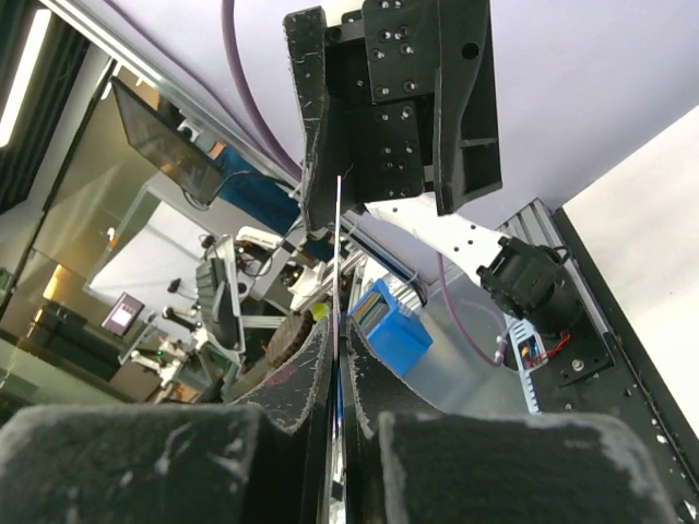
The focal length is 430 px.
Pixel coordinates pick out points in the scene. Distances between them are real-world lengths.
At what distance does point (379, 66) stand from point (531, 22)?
1.895 feet

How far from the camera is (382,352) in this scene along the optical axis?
2.551 feet

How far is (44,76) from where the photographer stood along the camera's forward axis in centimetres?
309.0

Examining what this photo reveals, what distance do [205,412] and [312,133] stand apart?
0.169 m

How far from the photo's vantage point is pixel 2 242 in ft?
12.964

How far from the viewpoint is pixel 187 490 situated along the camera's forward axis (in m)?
0.030

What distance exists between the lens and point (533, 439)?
0.032 metres

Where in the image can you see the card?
(338,251)

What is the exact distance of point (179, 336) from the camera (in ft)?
10.885

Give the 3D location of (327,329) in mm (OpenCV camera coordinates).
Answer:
(-6, 18, 125)

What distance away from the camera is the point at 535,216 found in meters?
0.784

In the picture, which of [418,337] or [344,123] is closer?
[344,123]

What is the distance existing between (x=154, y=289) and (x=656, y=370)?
12.362 feet

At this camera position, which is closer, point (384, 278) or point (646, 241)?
point (646, 241)

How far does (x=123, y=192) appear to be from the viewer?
12.360ft

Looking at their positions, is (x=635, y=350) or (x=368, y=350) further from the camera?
(x=635, y=350)

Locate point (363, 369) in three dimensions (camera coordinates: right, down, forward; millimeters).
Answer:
(3, 23, 94)

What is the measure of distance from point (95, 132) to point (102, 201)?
596 mm
